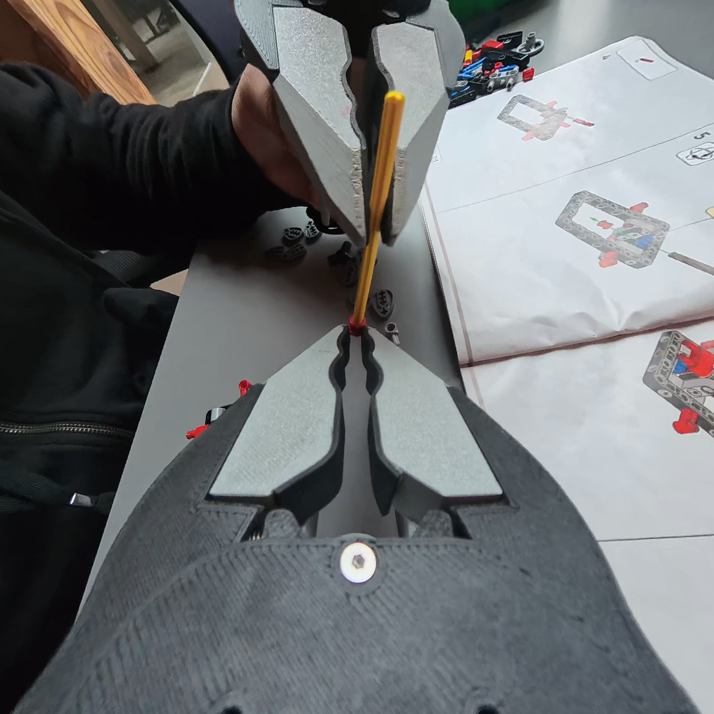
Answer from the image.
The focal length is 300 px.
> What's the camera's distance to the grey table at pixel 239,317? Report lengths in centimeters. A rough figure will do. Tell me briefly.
The camera sees the grey table at pixel 239,317 at a depth of 25 cm.
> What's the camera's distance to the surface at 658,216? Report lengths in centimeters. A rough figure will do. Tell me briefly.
The camera sees the surface at 658,216 at a depth of 16 cm.
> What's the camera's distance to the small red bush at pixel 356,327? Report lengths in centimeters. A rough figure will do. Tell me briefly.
The camera sees the small red bush at pixel 356,327 at a depth of 14 cm.
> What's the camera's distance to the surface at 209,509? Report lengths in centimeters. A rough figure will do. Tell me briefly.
The camera sees the surface at 209,509 at a depth of 6 cm.
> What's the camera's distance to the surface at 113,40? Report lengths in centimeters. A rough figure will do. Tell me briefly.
The camera sees the surface at 113,40 at a depth of 342 cm.
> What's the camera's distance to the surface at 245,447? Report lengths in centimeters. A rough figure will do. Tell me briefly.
The camera sees the surface at 245,447 at a depth of 7 cm.
